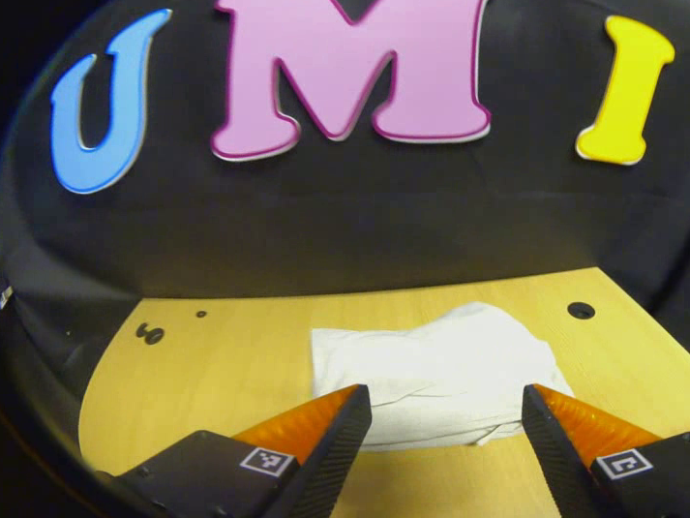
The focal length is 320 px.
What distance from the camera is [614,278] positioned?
1.630 feet

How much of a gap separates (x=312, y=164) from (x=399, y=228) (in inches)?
6.31

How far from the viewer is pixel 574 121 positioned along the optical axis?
0.959ft

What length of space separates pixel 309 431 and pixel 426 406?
0.276 meters

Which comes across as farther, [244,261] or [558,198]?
[244,261]

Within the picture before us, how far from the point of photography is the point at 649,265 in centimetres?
44.9

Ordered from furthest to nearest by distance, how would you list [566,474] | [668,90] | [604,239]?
[604,239] → [668,90] → [566,474]

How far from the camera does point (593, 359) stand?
12.96 inches

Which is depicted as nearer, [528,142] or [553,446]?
[553,446]

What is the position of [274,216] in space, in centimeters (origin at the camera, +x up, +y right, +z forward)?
(6.5, -10.2, 42.4)

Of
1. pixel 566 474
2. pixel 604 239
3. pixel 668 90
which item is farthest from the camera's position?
pixel 604 239

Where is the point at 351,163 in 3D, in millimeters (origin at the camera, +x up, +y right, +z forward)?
(130, 3, 362)

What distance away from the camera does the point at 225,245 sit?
18.63 inches

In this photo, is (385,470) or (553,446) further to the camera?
(385,470)

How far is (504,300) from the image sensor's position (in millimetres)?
489

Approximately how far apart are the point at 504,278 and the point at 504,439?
0.343 m

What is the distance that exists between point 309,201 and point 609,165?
0.457 meters

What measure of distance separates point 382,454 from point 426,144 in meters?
0.419

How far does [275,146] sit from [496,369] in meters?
0.425

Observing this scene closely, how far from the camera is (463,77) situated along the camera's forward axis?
27.8cm

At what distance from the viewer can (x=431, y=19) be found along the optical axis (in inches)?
9.36

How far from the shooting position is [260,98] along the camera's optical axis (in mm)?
307

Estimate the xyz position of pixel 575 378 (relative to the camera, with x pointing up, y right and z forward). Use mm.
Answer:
(-201, 305, 316)
